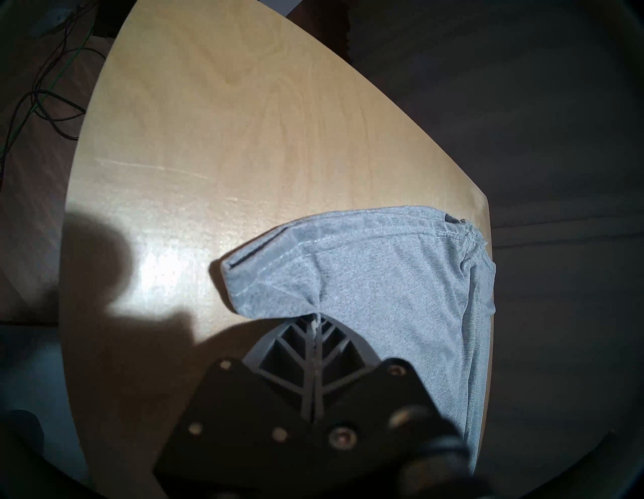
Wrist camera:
Query: Tell me the distance from the viewpoint to point (206, 34). In mm, please. Number only.
Result: 95
Query: Of point (347, 80) and point (78, 312), which sits deeper in the scene?
Result: point (347, 80)
Query: Could you estimate how far point (148, 127) is from the camera? In mm, please. Number only.
Result: 80
Query: What is the direct line distance between point (78, 312) and point (206, 34)? In mm, please. Number only.
Result: 125
Query: Give the depth of point (103, 316) relative to the camera. In mm, please. Number only.
Result: 67
Query: If I'm looking through this camera, how far away is point (155, 75)? In mm, please. Number only.
Result: 81
Query: Say the depth of point (143, 316). In mm, please. Number only.
Result: 76
